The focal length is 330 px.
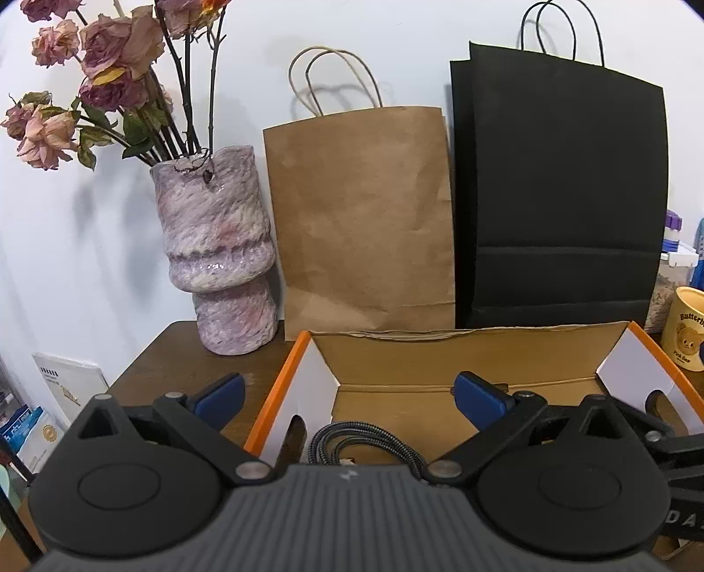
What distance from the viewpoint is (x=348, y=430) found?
9.79 inches

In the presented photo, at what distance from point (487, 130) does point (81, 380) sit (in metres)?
1.04

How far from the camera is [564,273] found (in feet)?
0.98

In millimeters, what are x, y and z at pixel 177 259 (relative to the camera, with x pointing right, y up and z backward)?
(-193, 38, -329)

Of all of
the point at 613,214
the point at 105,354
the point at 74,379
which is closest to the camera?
the point at 613,214

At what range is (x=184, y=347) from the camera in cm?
41.9

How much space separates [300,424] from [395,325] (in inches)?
6.97

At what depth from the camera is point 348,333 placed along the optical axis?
11.53 inches

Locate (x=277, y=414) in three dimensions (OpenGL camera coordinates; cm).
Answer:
(-4.9, -8.3, -21.1)

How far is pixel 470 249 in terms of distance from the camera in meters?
0.32

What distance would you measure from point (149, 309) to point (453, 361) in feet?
1.73

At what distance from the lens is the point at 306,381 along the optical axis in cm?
26.2

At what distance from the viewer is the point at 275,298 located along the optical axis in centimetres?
44.4

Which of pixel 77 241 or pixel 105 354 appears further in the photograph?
pixel 105 354

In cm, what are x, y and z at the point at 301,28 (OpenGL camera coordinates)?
(-6.1, 33.9, -31.4)

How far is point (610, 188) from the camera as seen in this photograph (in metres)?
0.25

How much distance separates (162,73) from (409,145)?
38.2 centimetres

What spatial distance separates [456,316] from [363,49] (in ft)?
1.16

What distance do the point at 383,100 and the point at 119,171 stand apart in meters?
0.44

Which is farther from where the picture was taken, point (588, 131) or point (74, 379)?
point (74, 379)

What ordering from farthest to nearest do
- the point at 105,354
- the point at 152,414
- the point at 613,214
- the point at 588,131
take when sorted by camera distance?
the point at 105,354
the point at 613,214
the point at 588,131
the point at 152,414

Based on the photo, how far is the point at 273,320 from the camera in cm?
42.1

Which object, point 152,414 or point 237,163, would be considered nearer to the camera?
point 152,414
